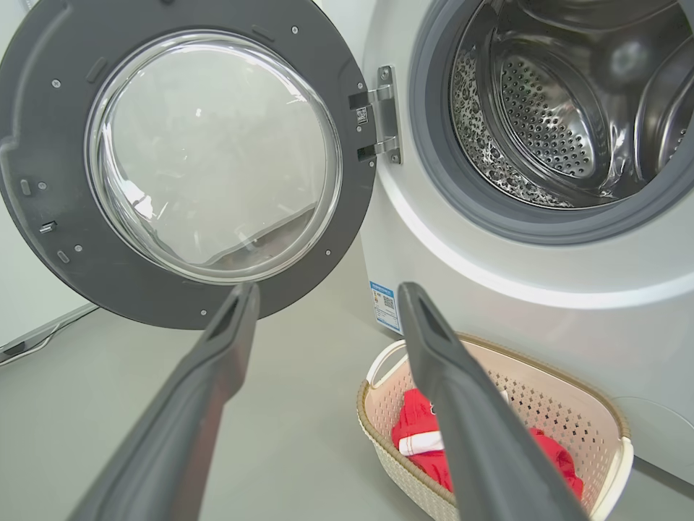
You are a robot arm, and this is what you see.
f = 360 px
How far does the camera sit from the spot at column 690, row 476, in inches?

17.8 inches.

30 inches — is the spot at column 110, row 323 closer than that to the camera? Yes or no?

No.

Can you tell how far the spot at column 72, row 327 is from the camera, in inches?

45.5 inches.

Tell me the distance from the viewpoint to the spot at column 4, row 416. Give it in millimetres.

778 millimetres.

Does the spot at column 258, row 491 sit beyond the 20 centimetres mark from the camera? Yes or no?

Yes.

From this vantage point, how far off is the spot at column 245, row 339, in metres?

0.095 metres.

